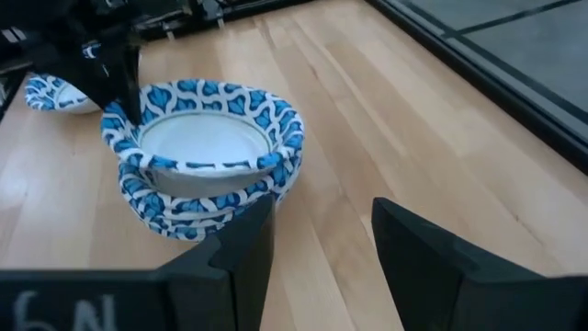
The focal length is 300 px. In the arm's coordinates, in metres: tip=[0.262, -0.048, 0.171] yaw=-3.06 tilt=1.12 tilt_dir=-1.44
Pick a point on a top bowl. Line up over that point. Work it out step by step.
Top bowl: at (197, 138)
Going straight down, the gripper lands: below the picture
Error right in the picture ≈ -0.126 m
Error up in the picture ≈ 0.177 m
Picture right, in the arm's axes = (cos(yaw), sin(yaw)) = (cos(-3.06), sin(-3.06)) = (-0.997, -0.082)
Picture up, in the arm's axes = (-sin(yaw), cos(yaw)) = (0.082, -0.997)
Move = error right × picture right + error up × picture up = -0.126 × (-0.997, -0.082) + 0.177 × (0.082, -0.997) = (0.140, -0.166) m
Target = tip + move = (0.262, -0.048) + (0.140, -0.166) = (0.402, -0.214) m
Length of the move = √(0.140² + (-0.166)²) = 0.217 m
Lined up to begin with (within 0.02 m)? 0.217 ≥ 0.02, so no
